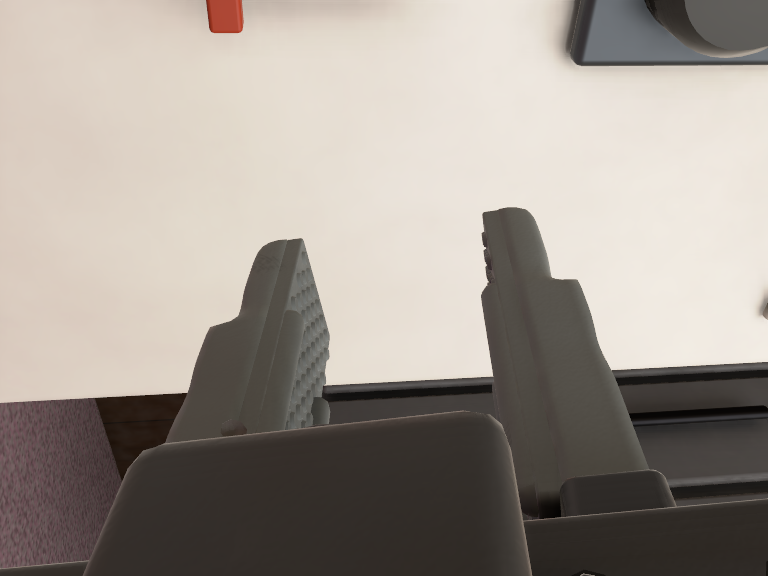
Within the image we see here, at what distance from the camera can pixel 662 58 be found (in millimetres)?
363

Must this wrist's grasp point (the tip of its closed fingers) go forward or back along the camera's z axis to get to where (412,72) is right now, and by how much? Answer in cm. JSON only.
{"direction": "forward", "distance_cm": 21.0}

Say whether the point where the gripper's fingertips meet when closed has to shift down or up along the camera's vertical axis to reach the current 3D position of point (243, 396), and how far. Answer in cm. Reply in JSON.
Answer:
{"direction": "down", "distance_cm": 1.9}

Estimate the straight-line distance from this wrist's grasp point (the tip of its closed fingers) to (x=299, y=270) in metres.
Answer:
0.025

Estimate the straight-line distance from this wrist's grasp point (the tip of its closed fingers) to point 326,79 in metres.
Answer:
0.235

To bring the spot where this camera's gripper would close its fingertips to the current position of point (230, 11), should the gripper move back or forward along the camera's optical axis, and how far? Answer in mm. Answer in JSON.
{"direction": "forward", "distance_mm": 135}

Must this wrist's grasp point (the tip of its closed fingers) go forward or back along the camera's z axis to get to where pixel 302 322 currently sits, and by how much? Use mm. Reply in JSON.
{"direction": "back", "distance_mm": 28}

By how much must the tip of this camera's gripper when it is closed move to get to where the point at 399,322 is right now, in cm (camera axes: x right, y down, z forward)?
(0.7, 2.6, 32.1)

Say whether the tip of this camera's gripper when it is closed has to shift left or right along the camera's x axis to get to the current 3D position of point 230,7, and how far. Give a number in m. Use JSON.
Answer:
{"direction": "left", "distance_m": 0.067}

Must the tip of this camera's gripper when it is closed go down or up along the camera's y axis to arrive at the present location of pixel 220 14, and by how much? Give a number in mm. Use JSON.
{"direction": "up", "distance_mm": 111}

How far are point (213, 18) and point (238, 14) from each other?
1.1 centimetres

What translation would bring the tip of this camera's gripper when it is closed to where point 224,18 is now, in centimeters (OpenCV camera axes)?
(-7.0, -11.0, 13.6)

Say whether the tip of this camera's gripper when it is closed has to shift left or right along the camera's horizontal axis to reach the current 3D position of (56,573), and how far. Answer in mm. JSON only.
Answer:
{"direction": "left", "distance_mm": 39}

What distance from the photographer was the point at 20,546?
1062 millimetres

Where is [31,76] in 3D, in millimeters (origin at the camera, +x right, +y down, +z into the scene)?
(-174, -104, 349)

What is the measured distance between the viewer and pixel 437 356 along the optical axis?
0.504m

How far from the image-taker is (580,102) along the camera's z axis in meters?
0.390

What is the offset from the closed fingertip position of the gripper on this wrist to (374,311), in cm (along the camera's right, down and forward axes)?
(-1.0, 1.8, 31.2)
